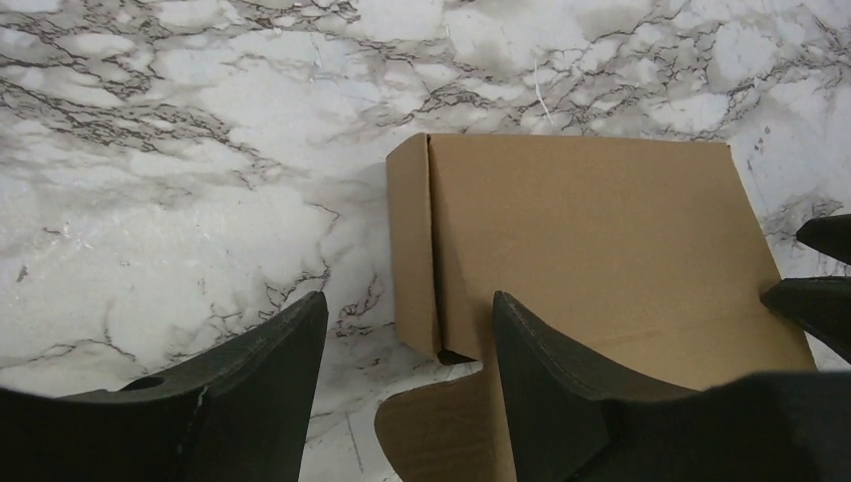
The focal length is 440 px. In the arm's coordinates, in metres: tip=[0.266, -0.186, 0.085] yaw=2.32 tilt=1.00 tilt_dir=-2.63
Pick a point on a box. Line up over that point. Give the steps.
Box: at (598, 225)
Spot straight below the gripper: (364, 296)
Error right in the picture ≈ 0.085 m
Error up in the picture ≈ 0.030 m
Picture right, in the arm's axes = (cos(yaw), sin(yaw)) = (cos(2.32), sin(2.32)) = (-0.681, 0.732)
Picture up, in the arm's axes = (-sin(yaw), cos(yaw)) = (-0.732, -0.681)
Move = error right × picture right + error up × picture up = 0.085 × (-0.681, 0.732) + 0.030 × (-0.732, -0.681) = (-0.080, 0.042) m
Goal = tip + move = (0.266, -0.186) + (-0.080, 0.042) = (0.186, -0.144) m
Length of the move = √((-0.080)² + 0.042²) = 0.090 m
Lined up already (within 0.02 m)? 0.090 ≥ 0.02, so no
